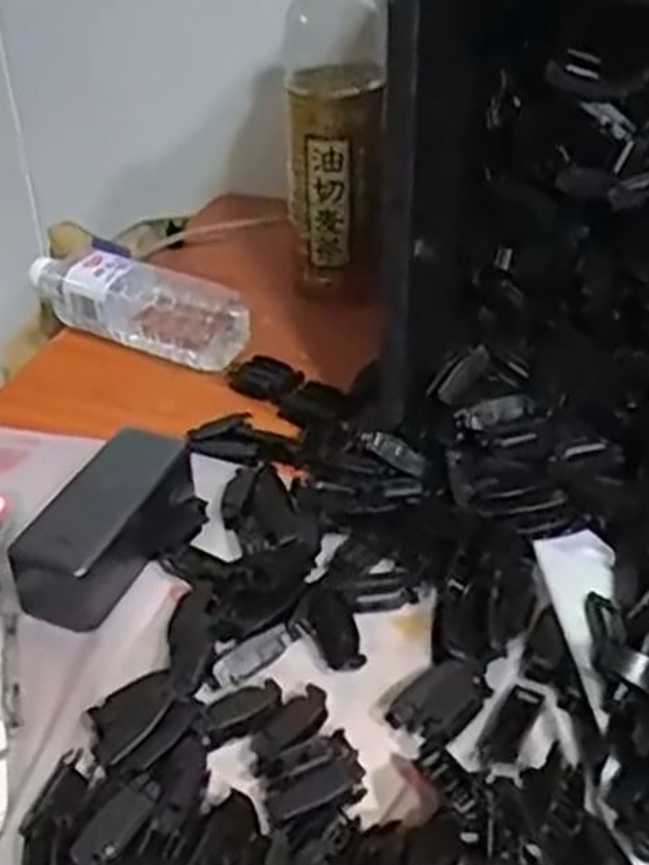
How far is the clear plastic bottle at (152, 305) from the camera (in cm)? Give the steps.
Endpoints: (29, 271), (248, 339)
Actual size ≈ 19.0 cm
Apparent size = √((248 - 29)² + (339 - 271)²) = 229 px
Focal length ≈ 960 px
Distance = focal length × actual size / apparent size = 960 × 19.0 / 229 = 79.7 cm
